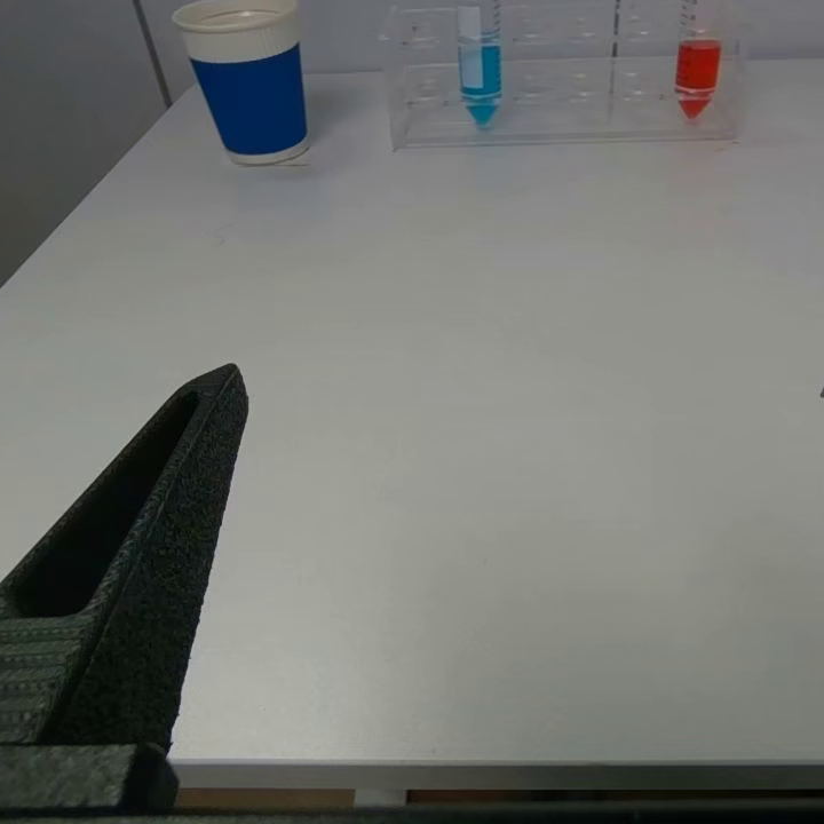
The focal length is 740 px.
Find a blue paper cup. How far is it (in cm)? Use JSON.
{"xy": [243, 38], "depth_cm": 44.8}
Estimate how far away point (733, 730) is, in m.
0.21
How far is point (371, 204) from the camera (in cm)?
46.4
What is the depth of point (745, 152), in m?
0.49
